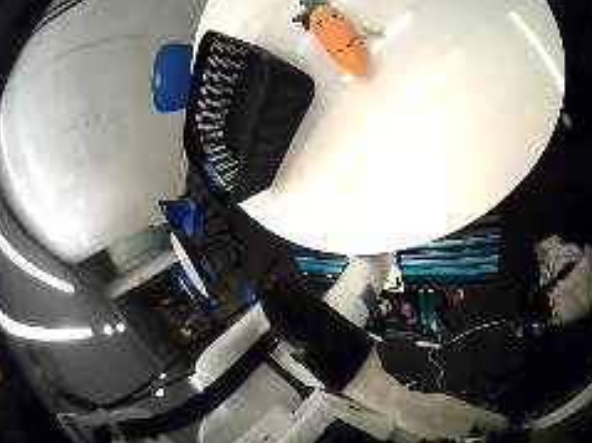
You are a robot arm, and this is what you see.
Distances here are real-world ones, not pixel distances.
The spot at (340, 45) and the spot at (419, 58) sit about 12.3 centimeters from each other.
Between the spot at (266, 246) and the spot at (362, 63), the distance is 214.4 centimeters.
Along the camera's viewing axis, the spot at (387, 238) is 34.2 centimeters out.
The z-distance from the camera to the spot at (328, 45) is 21.5 centimeters.
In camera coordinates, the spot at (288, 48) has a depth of 30.6 centimeters.
